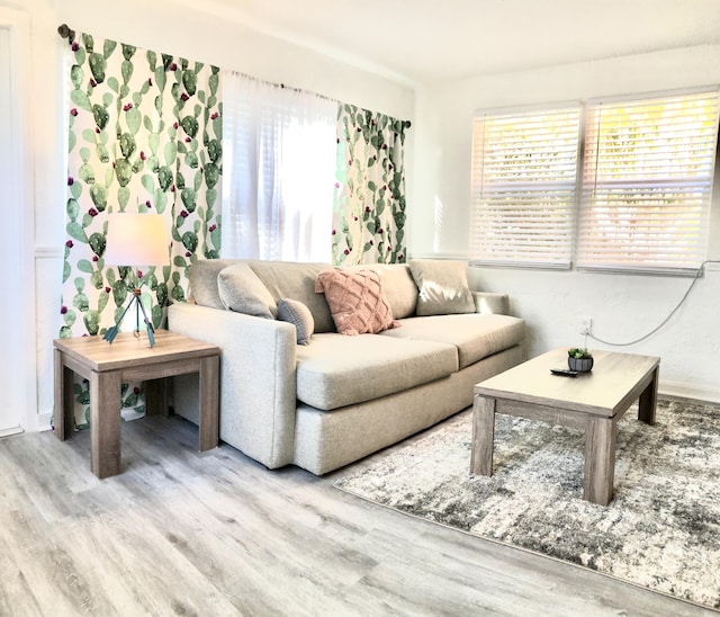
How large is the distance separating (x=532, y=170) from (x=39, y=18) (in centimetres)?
340

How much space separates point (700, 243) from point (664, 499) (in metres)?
2.28

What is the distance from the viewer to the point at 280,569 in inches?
69.0

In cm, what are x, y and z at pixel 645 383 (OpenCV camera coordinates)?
(141, 37, 278)

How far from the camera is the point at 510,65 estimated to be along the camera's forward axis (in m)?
4.31

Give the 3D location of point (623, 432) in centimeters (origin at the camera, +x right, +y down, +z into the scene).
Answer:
(144, 68, 306)

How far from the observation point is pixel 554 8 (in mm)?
3176

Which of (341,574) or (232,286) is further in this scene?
(232,286)

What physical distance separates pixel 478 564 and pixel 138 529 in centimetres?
117

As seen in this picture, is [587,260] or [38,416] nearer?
[38,416]

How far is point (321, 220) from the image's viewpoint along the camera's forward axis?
4.12 metres

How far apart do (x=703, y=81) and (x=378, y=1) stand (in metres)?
2.30

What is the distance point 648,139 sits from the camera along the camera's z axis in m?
3.97

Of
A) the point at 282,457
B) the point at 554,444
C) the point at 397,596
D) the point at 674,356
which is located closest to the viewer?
the point at 397,596

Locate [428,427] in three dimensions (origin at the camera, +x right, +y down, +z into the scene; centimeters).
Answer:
(37, 65, 305)

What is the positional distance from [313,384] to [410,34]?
2.51 m

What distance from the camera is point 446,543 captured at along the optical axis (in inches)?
76.2

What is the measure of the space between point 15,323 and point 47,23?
1473 millimetres

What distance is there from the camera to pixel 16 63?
2.66 m

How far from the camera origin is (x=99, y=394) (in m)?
2.31

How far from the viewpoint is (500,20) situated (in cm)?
338

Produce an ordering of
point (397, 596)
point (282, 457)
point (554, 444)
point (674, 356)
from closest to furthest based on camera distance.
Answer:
1. point (397, 596)
2. point (282, 457)
3. point (554, 444)
4. point (674, 356)
